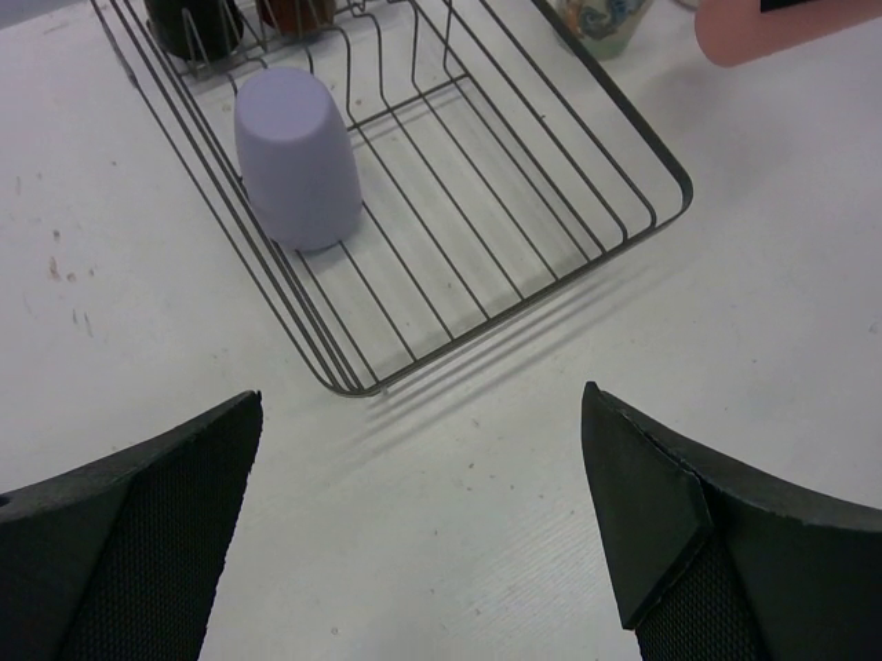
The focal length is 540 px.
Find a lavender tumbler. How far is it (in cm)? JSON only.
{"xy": [295, 154], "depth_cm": 29.5}
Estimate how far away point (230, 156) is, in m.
0.427
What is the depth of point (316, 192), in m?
0.325
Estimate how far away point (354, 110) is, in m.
0.449
